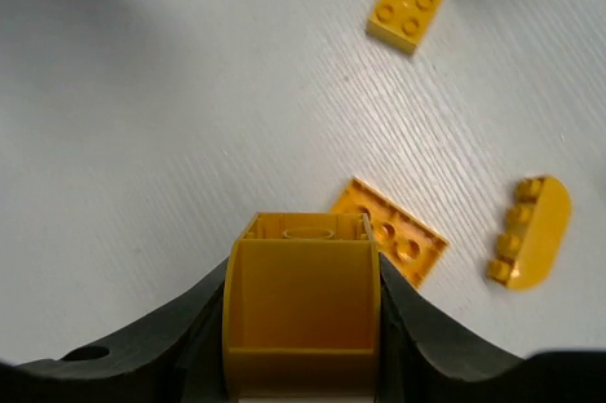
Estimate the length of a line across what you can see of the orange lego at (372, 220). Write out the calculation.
Physical span: about 6.4 cm
Edge pixels: (339, 196), (433, 265)
Apparent span = sqrt((433 - 339)^2 + (265 - 196)^2) = 117 px
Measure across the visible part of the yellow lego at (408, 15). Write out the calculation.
Physical span: about 3.0 cm
Edge pixels: (379, 0), (428, 26)
Apparent span = sqrt((428 - 379)^2 + (26 - 0)^2) = 55 px
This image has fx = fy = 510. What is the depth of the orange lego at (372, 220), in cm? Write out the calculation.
Distance = focal length * physical span / apparent span = 510 * 6.4 / 117 = 27.9 cm
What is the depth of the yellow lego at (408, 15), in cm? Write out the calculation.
Distance = focal length * physical span / apparent span = 510 * 3.0 / 55 = 27.8 cm
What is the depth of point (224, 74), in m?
0.299
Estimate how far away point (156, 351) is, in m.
0.075
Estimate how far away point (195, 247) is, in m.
0.298
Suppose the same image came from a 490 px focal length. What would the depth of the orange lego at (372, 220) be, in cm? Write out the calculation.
Distance = focal length * physical span / apparent span = 490 * 6.4 / 117 = 26.8 cm
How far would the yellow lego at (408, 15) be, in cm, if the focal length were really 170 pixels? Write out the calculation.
Distance = focal length * physical span / apparent span = 170 * 3.0 / 55 = 9.3 cm
